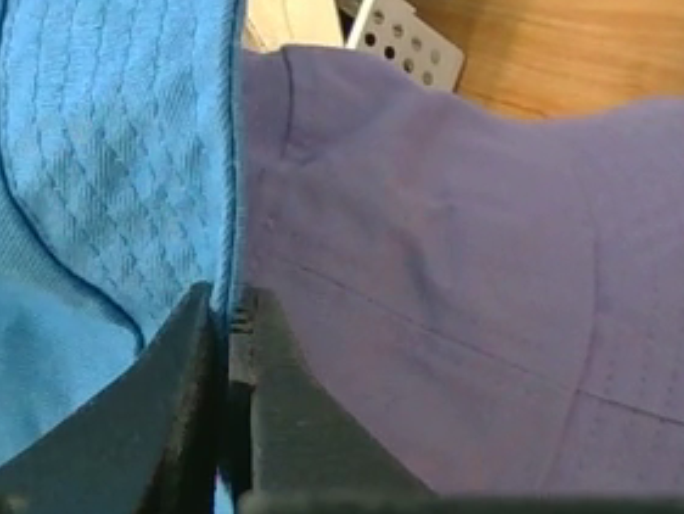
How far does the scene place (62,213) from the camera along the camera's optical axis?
0.16 meters

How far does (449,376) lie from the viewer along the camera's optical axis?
22.2 cm

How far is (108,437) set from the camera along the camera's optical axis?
9.0 centimetres

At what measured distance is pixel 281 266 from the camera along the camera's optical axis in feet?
0.71

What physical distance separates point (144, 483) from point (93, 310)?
0.10 metres

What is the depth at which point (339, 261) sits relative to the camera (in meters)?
0.22

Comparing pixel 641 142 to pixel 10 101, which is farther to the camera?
pixel 641 142

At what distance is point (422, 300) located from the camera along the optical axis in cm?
22.4

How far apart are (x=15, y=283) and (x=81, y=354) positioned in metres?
0.02

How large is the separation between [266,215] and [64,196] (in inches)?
2.42

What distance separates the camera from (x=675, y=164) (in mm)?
274

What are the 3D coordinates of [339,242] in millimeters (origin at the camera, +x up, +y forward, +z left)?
(3, 220, 1)

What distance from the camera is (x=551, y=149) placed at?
275 millimetres

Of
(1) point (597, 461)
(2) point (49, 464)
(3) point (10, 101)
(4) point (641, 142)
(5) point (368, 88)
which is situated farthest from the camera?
(4) point (641, 142)

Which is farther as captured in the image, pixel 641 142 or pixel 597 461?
pixel 641 142

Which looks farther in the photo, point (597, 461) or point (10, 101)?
point (597, 461)

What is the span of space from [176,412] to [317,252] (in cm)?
12.4

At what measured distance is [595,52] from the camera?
546 mm

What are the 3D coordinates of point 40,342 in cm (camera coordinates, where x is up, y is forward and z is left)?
(-1.4, 17.9, 5.2)

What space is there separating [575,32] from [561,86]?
3.3cm

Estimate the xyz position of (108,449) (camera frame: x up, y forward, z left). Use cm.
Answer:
(-1.6, 8.7, 1.9)

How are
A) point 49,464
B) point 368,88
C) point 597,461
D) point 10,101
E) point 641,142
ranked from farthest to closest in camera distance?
point 641,142
point 368,88
point 597,461
point 10,101
point 49,464

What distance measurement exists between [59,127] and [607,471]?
0.14 m
